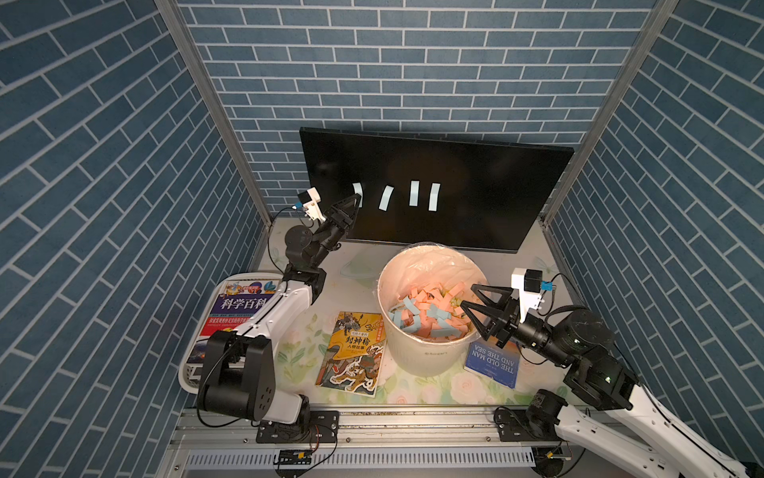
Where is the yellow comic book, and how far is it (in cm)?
(351, 363), 83.7 cm
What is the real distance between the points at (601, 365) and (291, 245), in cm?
59.7
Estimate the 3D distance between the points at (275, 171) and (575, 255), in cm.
115.9
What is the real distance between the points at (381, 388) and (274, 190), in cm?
82.9
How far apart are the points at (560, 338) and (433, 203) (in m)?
0.420
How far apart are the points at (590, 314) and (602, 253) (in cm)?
60.8
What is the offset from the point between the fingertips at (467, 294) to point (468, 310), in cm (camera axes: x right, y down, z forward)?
-0.6, 2.5, -3.1
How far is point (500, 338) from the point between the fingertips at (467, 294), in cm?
10.1
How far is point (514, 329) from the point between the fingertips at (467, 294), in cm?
11.1
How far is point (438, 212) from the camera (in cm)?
75.5
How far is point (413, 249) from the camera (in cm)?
75.0
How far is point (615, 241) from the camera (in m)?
0.891
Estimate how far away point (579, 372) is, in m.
0.482
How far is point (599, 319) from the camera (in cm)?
45.7
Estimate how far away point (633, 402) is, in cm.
45.7
